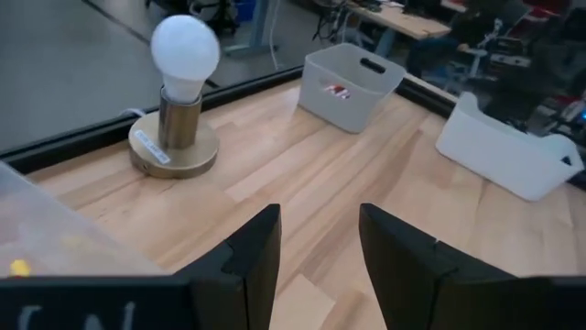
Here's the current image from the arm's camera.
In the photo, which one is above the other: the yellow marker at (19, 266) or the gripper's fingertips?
The gripper's fingertips
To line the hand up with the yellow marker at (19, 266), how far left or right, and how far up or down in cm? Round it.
22 centimetres left / 9 centimetres down
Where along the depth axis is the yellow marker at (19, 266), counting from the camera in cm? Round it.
Roughly 22 centimetres
